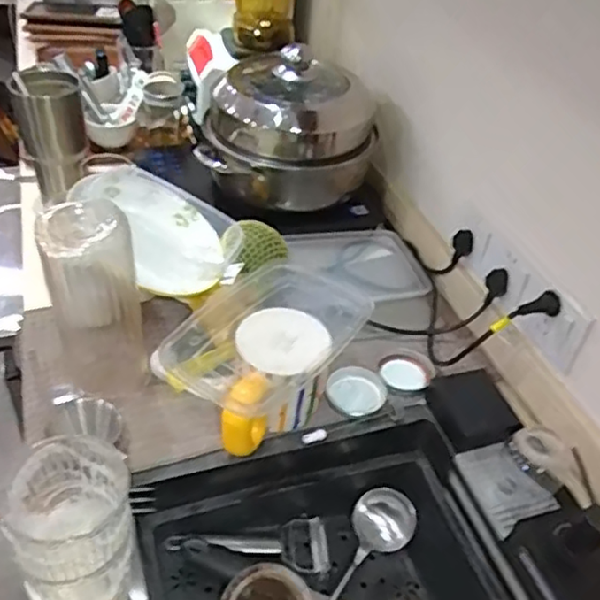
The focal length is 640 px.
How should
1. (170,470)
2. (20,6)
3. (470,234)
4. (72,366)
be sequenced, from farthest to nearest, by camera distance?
(20,6) → (470,234) → (72,366) → (170,470)

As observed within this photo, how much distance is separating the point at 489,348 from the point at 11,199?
2.714 feet

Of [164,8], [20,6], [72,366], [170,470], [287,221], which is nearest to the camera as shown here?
[170,470]

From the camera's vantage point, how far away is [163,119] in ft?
3.786

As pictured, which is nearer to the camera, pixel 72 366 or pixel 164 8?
pixel 72 366

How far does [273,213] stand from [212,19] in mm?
482

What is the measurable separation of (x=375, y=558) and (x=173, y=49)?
36.56 inches

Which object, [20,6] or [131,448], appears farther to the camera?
[20,6]

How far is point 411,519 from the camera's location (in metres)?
0.734

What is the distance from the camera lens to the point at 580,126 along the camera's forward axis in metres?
0.843

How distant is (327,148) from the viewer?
0.896 meters

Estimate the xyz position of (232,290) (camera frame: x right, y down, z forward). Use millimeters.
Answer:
(-76, -10, 715)

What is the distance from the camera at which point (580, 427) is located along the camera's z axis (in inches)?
27.32

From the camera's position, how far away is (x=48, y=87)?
2.925 feet

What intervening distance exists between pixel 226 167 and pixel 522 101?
15.68 inches

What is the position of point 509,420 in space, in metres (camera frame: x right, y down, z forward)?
(0.222, 0.128, 0.675)

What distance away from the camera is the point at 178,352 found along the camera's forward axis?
2.098 ft

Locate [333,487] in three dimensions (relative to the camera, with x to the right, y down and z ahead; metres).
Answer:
(0.038, 0.212, 0.723)

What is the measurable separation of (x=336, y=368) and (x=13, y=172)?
0.701m

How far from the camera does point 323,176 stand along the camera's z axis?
2.945ft

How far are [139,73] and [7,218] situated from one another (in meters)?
0.335

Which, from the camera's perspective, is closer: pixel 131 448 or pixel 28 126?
pixel 131 448

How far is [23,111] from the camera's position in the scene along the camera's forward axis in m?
0.860
